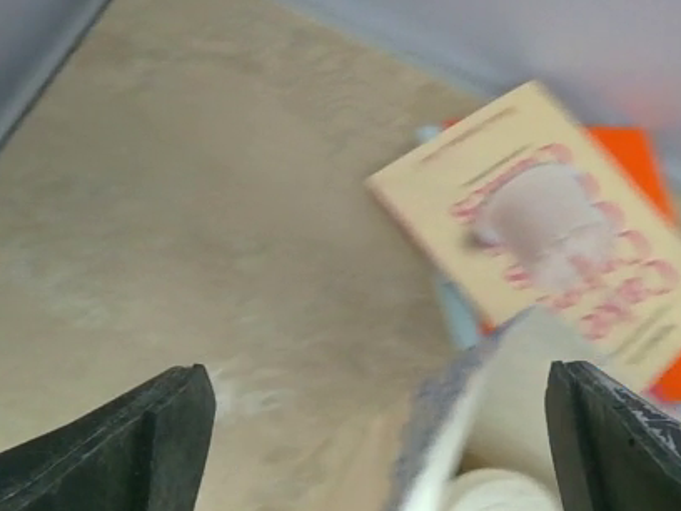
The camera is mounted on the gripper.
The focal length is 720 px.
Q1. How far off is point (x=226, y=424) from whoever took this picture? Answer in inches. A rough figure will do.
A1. 20 inches.

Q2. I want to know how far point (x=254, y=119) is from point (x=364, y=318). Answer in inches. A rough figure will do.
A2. 8 inches.

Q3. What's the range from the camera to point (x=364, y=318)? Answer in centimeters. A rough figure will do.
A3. 56 centimeters.

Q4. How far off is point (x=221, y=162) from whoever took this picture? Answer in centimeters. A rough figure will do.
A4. 59 centimeters.

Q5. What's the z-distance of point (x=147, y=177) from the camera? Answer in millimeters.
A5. 570 millimeters.

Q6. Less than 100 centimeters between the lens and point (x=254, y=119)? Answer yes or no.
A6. Yes.

